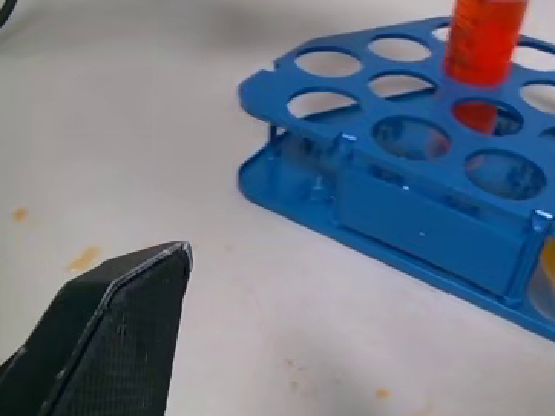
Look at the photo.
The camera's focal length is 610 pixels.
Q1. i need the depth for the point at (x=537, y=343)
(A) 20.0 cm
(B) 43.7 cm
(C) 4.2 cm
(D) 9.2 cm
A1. (A)

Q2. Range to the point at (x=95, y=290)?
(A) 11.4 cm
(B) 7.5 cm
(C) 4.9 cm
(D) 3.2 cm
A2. (B)

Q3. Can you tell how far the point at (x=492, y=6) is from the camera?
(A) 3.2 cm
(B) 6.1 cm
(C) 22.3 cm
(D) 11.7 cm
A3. (C)

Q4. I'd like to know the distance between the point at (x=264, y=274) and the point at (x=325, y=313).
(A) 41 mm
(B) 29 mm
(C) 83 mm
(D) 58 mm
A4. (B)

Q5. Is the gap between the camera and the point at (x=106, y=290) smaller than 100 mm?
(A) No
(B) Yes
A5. (B)

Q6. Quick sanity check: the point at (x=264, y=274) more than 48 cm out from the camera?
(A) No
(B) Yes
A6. (A)

